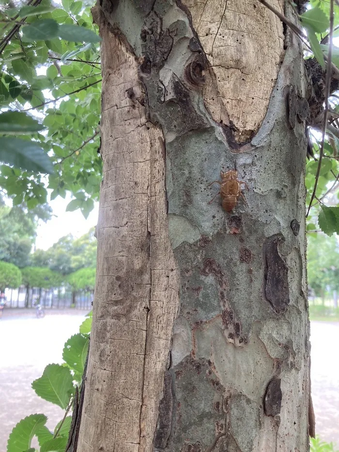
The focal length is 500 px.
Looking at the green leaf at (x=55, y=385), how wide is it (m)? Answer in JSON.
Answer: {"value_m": 0.04}
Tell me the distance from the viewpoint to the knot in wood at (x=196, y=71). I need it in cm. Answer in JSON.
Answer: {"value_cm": 37}
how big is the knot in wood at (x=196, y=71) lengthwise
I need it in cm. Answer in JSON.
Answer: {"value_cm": 2}
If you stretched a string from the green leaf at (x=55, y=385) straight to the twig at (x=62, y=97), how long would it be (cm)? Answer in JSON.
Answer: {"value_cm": 33}
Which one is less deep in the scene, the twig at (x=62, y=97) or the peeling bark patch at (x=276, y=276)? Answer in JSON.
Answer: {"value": "peeling bark patch"}
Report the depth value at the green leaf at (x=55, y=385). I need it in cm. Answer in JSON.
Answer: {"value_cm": 50}
